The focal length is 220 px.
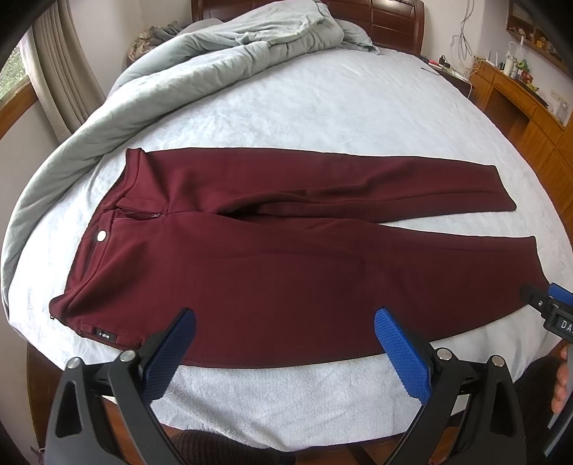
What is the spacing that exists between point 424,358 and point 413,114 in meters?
0.641

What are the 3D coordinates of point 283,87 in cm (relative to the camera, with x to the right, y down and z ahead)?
(-0.8, -43.1, 55.8)

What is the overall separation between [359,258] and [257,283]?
12.0cm

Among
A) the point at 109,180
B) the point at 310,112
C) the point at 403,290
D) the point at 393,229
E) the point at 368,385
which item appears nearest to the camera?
the point at 368,385

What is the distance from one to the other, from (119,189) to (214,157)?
0.184 metres

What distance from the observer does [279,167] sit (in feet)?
1.100

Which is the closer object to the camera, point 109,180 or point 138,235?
point 138,235

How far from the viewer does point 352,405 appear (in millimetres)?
166

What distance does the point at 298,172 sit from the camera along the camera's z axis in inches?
13.01

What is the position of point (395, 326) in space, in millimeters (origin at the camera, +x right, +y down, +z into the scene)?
(48, 41, 82)

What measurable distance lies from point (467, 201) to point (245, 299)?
0.403 metres

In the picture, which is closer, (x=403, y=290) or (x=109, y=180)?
(x=403, y=290)

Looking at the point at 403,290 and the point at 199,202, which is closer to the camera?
the point at 403,290

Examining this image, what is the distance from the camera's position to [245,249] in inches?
9.73

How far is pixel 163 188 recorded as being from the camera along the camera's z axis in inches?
11.56

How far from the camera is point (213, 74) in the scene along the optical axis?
0.488 m

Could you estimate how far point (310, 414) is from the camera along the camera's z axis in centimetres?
16.3

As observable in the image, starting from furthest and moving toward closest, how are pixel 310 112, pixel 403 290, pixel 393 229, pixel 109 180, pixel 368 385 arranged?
pixel 310 112 → pixel 109 180 → pixel 393 229 → pixel 403 290 → pixel 368 385

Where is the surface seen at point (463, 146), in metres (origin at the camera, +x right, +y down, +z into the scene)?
(0.459, -0.230, 0.408)

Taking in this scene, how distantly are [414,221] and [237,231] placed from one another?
248 mm

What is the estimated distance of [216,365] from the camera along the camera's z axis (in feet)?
0.616

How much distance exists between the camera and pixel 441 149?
15.48 inches

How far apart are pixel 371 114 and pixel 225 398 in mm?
609
